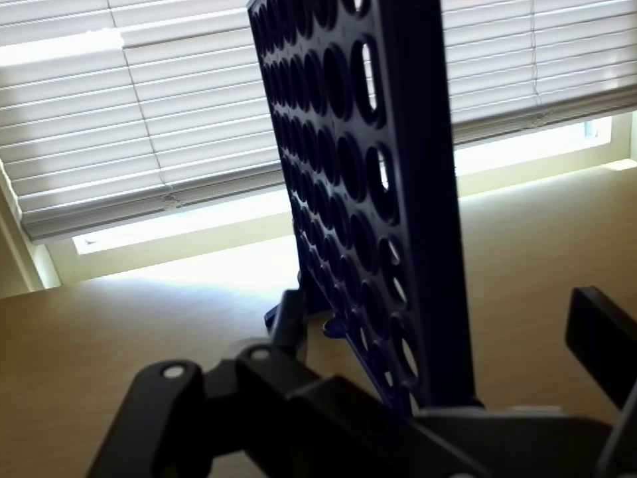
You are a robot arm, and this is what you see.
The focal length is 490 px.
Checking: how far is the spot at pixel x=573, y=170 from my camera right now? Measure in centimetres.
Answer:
About 75.5 centimetres.
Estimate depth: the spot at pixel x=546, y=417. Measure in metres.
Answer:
Around 0.093 metres.
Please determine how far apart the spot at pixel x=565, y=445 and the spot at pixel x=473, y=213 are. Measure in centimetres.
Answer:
Roughly 55.4 centimetres.
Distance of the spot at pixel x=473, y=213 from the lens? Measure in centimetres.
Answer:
About 61.2 centimetres from the camera.
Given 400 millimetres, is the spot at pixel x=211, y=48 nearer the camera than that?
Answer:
No
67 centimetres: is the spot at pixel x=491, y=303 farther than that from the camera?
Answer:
No
